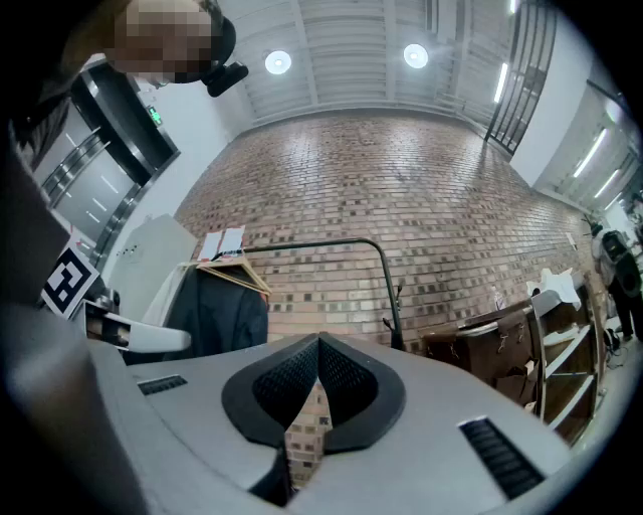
Estimate the distance from the camera to the coat rack seen at column 312, row 245. Give it in inches. If it isn't there, say skip.
=> 31.3 inches
